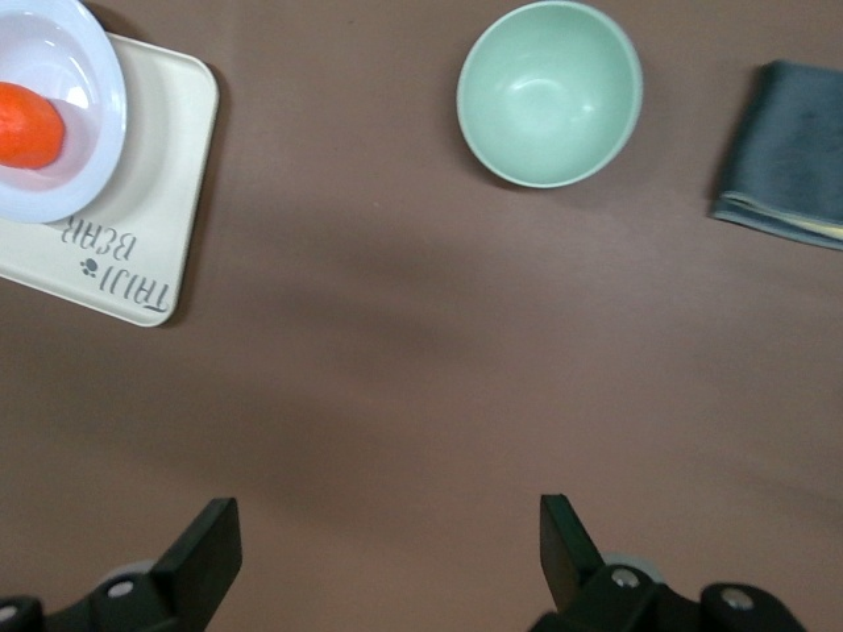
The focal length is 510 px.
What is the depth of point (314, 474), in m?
0.52
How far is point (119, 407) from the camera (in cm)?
54.9
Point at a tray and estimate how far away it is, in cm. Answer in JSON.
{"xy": [112, 257], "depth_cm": 52.0}
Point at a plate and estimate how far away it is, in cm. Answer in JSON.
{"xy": [57, 52], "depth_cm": 48.8}
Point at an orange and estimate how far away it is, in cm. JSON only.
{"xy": [30, 121], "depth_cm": 46.2}
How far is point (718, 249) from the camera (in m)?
0.43
